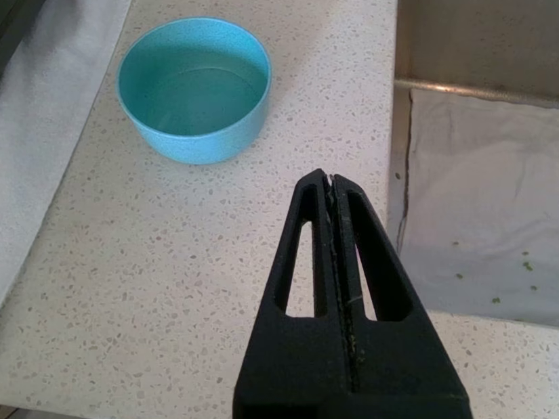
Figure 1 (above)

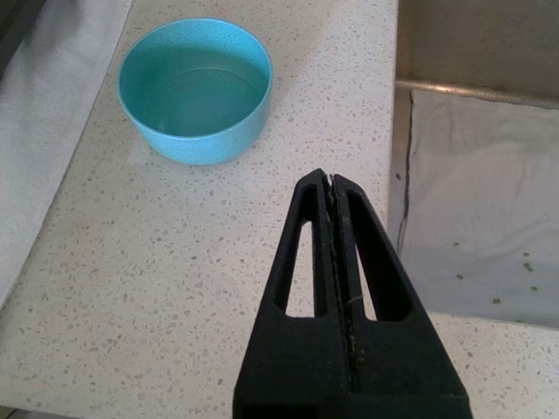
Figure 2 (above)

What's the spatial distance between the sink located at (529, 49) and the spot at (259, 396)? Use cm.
Close to 61.5 cm.
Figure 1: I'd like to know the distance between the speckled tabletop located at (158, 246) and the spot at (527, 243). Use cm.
roughly 43.0 cm
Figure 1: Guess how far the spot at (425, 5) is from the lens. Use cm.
Approximately 50.9 cm.
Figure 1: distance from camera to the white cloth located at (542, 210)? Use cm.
53.3 cm or so.
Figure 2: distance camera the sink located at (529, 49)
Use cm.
About 54.0 cm.
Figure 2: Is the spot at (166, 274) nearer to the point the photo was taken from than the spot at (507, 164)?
yes
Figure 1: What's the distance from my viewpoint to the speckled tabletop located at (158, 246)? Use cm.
It's roughly 31.7 cm from the lens.
